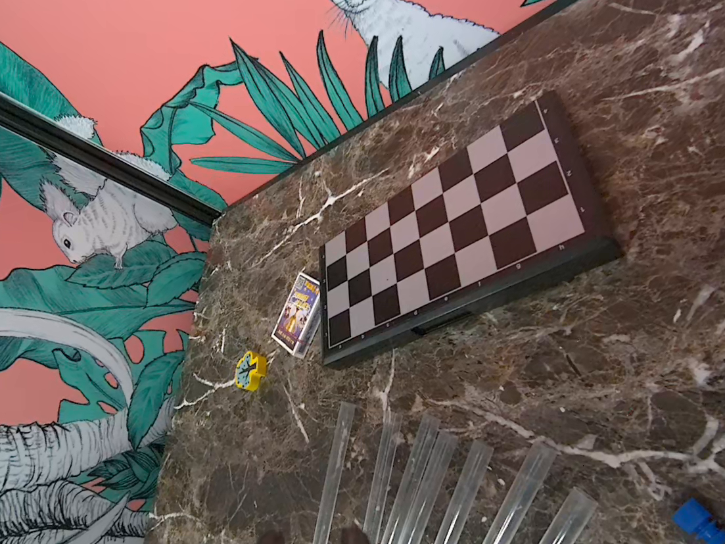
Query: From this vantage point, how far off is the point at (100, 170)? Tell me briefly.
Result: Approximately 75.2 cm.
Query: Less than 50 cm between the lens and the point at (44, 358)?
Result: nope
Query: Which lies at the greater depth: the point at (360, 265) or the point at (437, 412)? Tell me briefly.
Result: The point at (360, 265) is the more distant one.
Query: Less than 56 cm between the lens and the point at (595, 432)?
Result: yep
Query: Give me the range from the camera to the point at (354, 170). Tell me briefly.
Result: The camera is 59.2 cm from the point at (354, 170).
